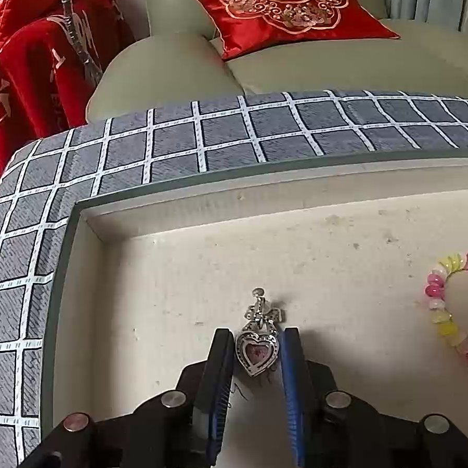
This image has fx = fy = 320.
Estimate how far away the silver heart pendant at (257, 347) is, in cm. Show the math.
True span ≈ 1.8 cm
Edge pixels: (257, 332), (257, 375)
Span in the image = 375 - 332 = 43 px
Depth = focal length × true span / span in the image = 320 × 1.8 / 43 = 13.4 cm
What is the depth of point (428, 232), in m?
0.162
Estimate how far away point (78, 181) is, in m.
0.210
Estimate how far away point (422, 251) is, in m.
0.155
